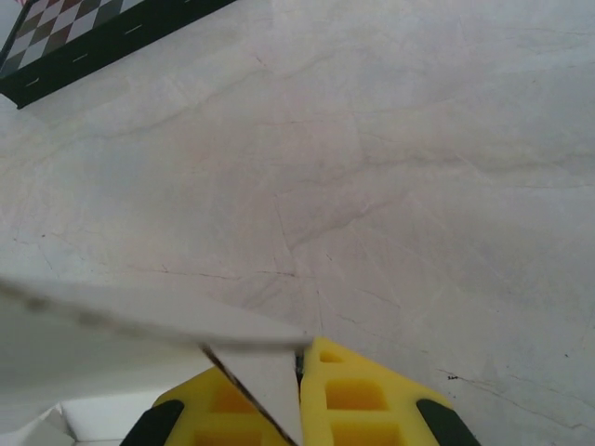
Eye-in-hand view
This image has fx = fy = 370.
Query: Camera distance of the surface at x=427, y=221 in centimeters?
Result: 19.2 cm
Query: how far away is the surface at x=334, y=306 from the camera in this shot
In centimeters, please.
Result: 19.3 cm
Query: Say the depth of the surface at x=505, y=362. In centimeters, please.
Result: 15.2 cm
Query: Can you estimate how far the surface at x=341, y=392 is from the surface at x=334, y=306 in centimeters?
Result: 12.4 cm
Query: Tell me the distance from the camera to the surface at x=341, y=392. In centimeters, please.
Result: 7.0 cm
